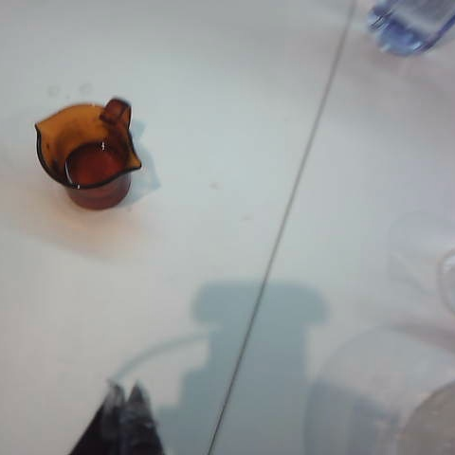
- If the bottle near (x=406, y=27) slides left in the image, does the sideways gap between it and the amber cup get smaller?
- Yes.
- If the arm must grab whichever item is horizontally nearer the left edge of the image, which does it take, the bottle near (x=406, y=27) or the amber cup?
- The amber cup.
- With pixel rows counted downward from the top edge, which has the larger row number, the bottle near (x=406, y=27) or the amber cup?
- The amber cup.
